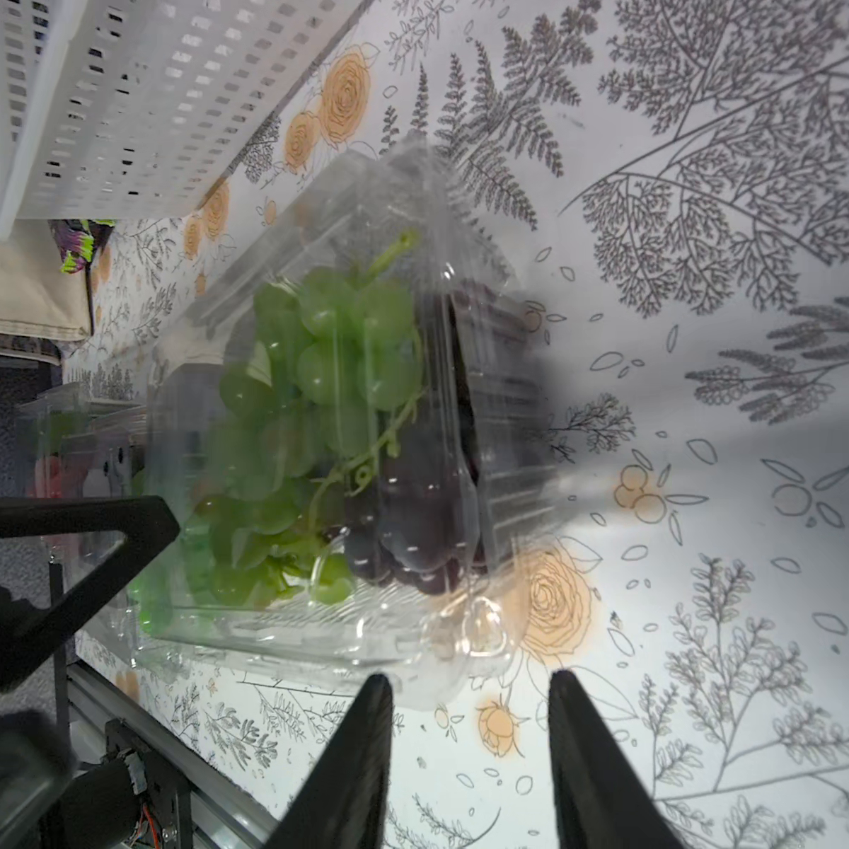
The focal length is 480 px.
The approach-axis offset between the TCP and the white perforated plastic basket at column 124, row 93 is 192 mm.
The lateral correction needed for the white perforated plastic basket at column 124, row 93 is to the left.
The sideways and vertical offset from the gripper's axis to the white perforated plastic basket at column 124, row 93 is 156 mm to the left and 119 mm up.
